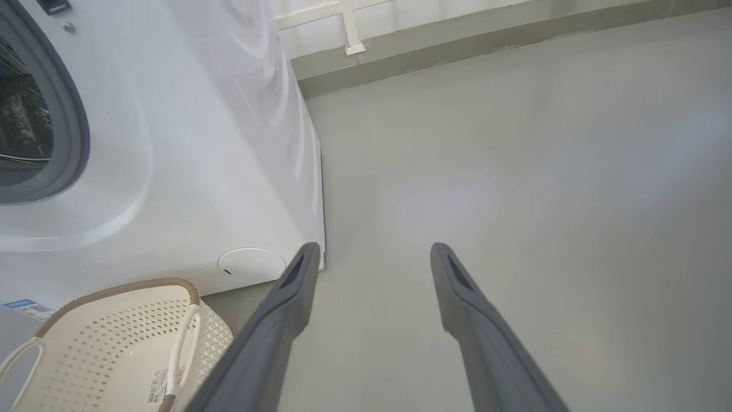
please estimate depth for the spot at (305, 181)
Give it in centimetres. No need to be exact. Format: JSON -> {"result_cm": 50}
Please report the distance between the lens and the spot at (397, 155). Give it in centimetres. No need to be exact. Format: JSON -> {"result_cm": 69}
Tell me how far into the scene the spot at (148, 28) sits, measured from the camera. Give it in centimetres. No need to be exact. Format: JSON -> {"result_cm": 21}
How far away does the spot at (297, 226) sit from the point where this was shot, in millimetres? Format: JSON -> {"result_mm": 403}
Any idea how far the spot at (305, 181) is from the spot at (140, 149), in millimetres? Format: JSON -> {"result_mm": 242}
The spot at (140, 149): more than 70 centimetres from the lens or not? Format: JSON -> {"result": false}
